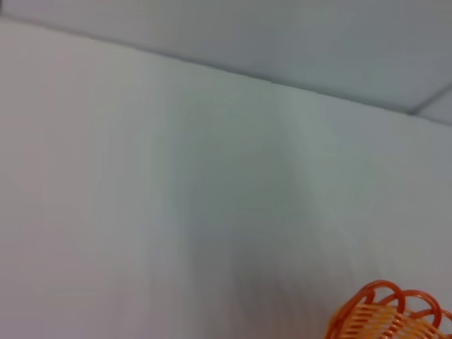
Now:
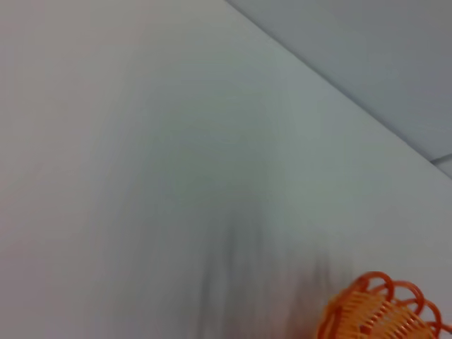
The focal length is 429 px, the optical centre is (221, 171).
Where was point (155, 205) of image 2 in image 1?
[65, 308]
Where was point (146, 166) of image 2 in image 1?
[48, 269]
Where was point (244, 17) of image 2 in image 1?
[145, 49]
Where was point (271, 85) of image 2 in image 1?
[191, 114]
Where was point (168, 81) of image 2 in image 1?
[61, 164]
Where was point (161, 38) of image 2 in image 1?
[45, 119]
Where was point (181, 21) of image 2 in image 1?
[66, 89]
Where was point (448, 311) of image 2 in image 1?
[448, 279]
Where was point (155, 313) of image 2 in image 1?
out of view
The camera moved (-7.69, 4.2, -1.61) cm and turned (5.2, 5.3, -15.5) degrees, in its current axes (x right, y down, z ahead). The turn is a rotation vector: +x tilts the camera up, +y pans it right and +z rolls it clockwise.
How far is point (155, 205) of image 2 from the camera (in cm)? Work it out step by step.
In image 1: (65, 308)
Lens distortion: small
With the camera's turn undone = (65, 308) rotated by (-5.2, -5.3, 15.5) degrees = (-26, 302)
Disparity in x = -26 - 155 = -181 px
Pixels from centre = -26 - 221 = -247 px
Depth = (focal length · move right - pixels from centre · move ahead) / disparity = (429 · (-7.69) - (-247) · (-1.61)) / (-181) = (-3299.01 - 397.67) / (-181) = -3696.68 / (-181) = 20.4 cm
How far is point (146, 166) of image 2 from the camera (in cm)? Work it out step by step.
In image 1: (48, 269)
Lens distortion: small
With the camera's turn undone = (48, 269) rotated by (-5.2, -5.3, 15.5) degrees = (-31, 257)
Disparity in x = -31 - 146 = -177 px
Pixels from centre = -31 - 221 = -252 px
Depth = (focal length · move right - pixels from centre · move ahead) / disparity = (429 · (-7.69) - (-252) · (-1.61)) / (-177) = (-3299.01 - 405.72) / (-177) = -3704.73 / (-177) = 20.9 cm
